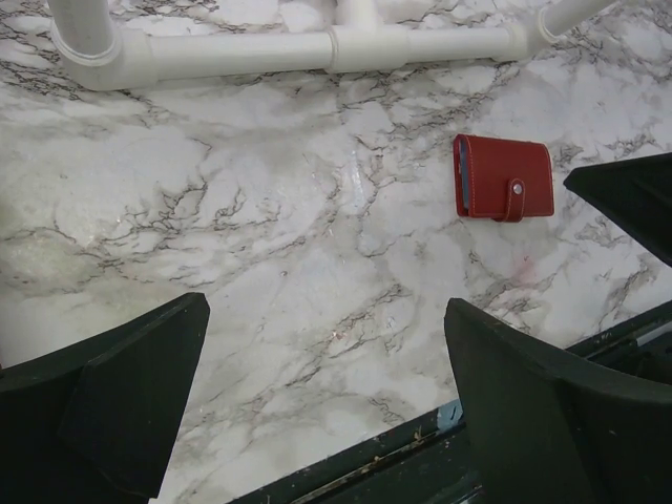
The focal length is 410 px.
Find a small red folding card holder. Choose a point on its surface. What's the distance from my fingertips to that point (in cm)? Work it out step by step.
Where the fingertips would meet: at (321, 309), depth ≈ 14.9 cm
Small red folding card holder: at (502, 175), depth ≈ 37.9 cm
Forward = object depth − fingertip depth = 37.9 − 14.9 = 23.0 cm
Right of the fingertips ≈ 15.8 cm
Down from the fingertips ≈ -9.4 cm
Total distance = √(forward² + right² + down²) = √(23.0² + 15.8² + (-9.4)²) = 29.4 cm
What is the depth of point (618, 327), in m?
0.48
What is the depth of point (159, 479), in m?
0.11
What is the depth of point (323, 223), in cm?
32.6
